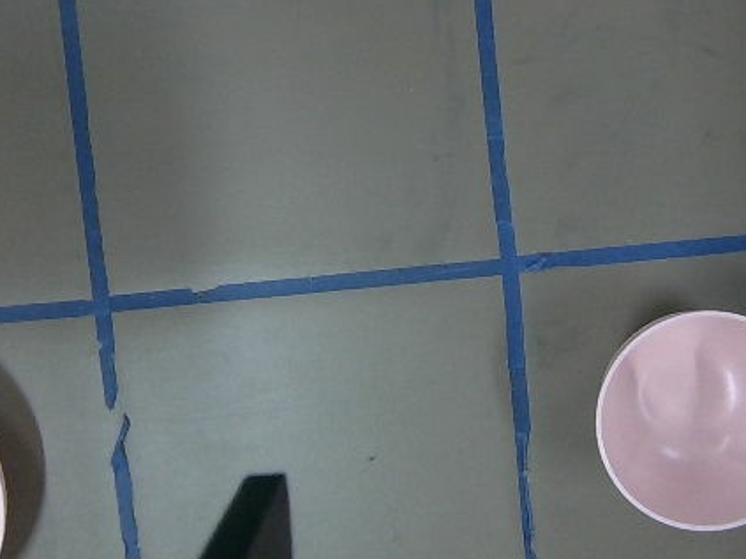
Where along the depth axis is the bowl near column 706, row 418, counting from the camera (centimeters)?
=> About 48.5 centimeters from the camera.
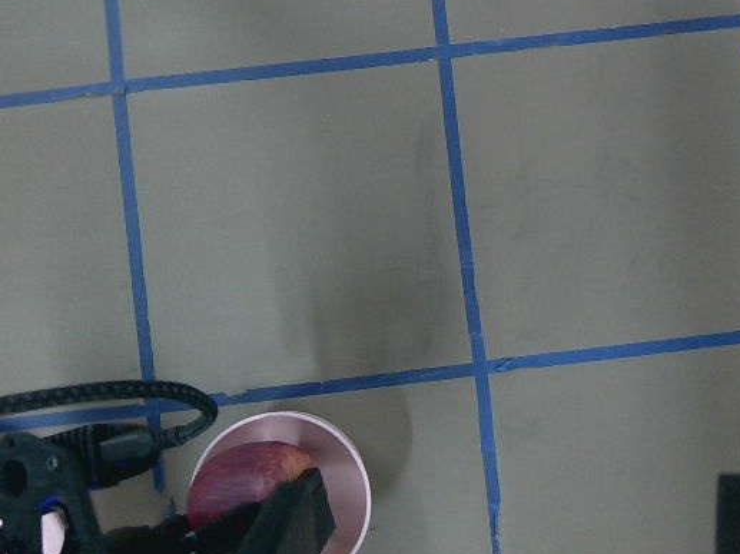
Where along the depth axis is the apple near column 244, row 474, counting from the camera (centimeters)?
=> About 41.2 centimeters from the camera.
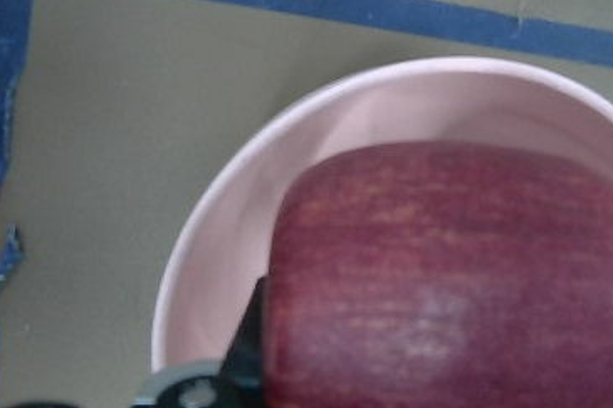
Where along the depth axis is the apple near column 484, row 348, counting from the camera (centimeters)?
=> About 11.0 centimeters from the camera.
